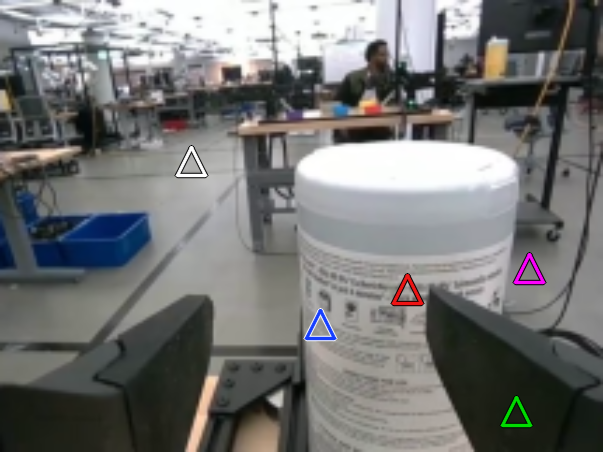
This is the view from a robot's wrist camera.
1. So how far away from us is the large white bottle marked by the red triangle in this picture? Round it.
Approximately 17 cm
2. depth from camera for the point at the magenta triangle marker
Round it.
Approximately 214 cm
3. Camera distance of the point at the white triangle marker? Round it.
Approximately 477 cm
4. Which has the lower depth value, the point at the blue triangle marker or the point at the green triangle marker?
The point at the green triangle marker
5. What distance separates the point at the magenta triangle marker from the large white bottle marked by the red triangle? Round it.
Approximately 227 cm
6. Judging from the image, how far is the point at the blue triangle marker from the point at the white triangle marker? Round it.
Approximately 483 cm
